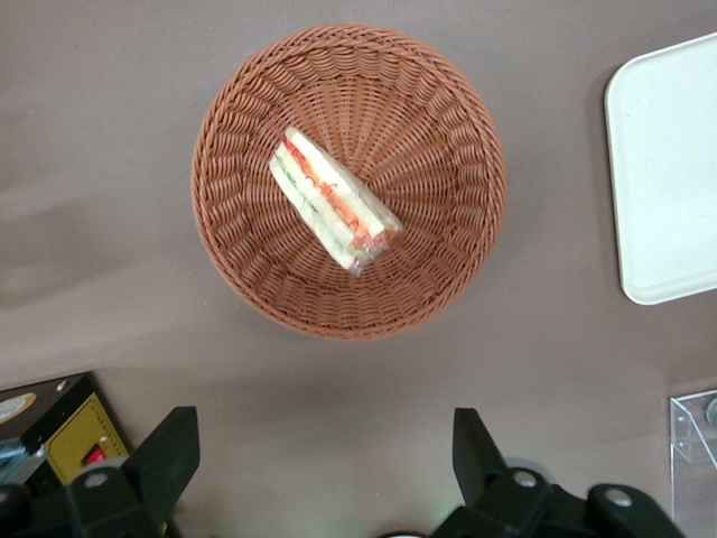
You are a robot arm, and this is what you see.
what is distance of the sandwich to the camera
(Unit: inches)
Answer:
14.2 in
How wide must the gripper open to fit around the basket? (Unit: inches)
Answer:
11.3 in
